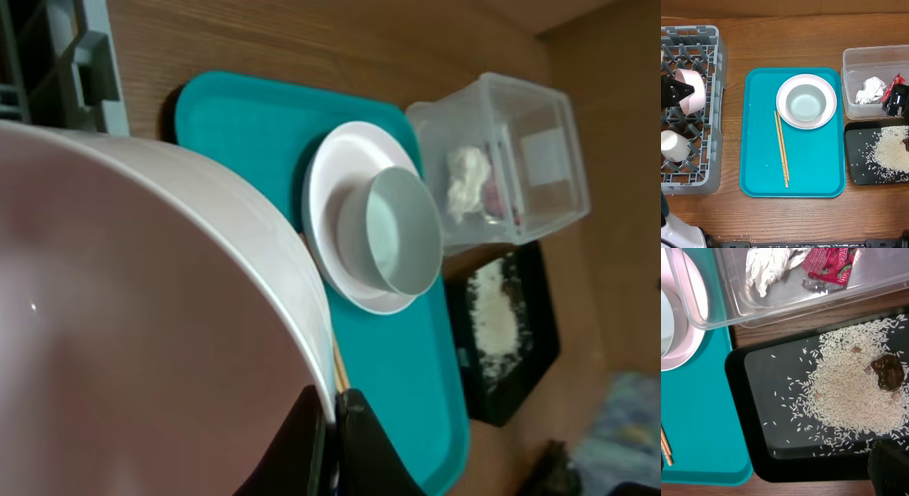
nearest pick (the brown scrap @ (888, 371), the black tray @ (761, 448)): The brown scrap
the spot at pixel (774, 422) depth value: 0.32 metres
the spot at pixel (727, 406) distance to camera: 0.34 metres
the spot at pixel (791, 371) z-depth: 0.30 metres
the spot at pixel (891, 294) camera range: 0.26 metres
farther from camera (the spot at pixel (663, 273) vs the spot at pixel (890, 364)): The spot at pixel (663, 273)
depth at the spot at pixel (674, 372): 0.34 metres
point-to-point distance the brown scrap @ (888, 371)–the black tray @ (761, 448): 0.20 metres
